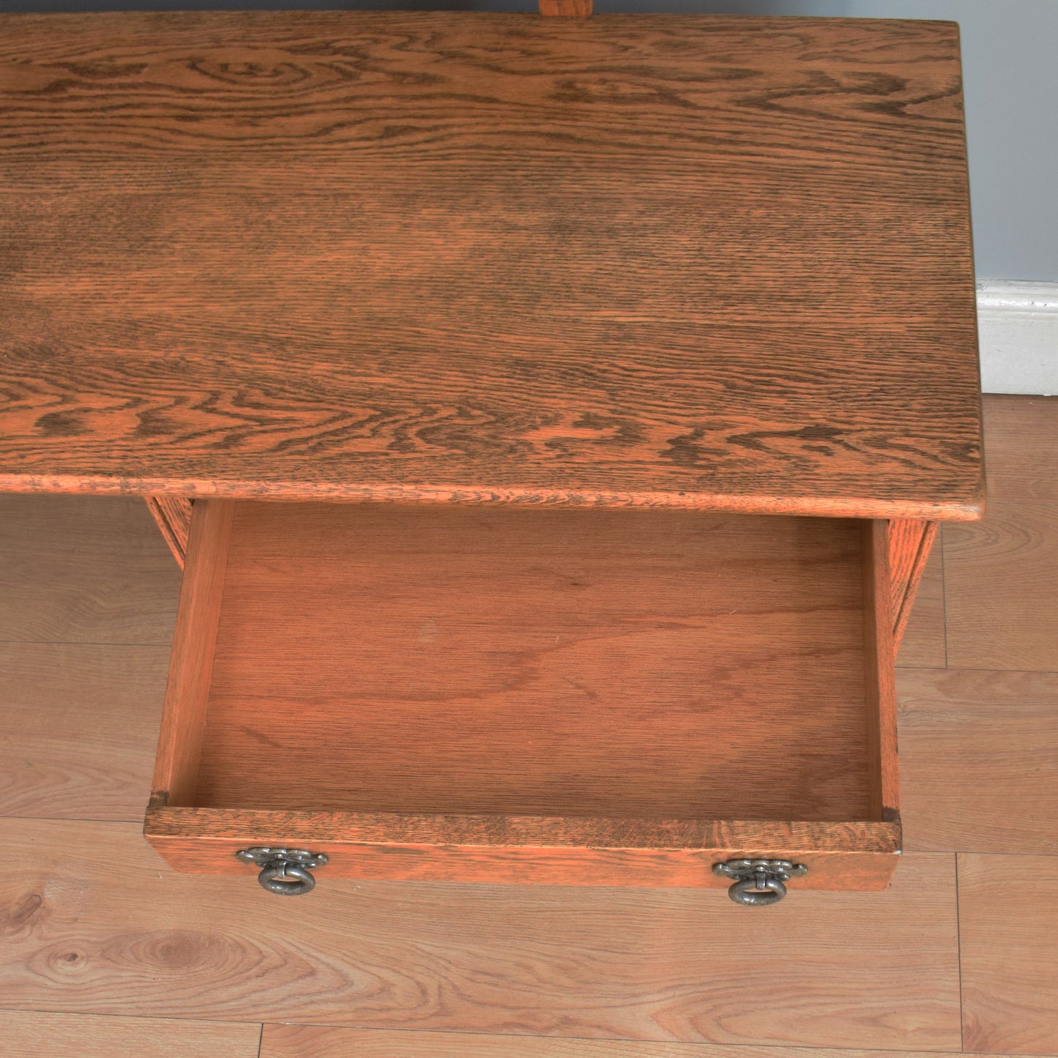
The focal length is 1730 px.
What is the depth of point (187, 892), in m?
1.706
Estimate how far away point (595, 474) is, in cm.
121.4
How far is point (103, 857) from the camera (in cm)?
172.3
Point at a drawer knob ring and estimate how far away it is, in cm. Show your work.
Location: (758, 879)
Edges: (713, 873), (807, 872)
Size in pixels = sqrt((807 - 713)^2 + (873 - 872)^2) = 94 px
Physical size ≈ 7.0 cm
Distance from the camera = focal length * physical size / size in pixels = 1730 * 7.0 / 94 = 128.8 cm
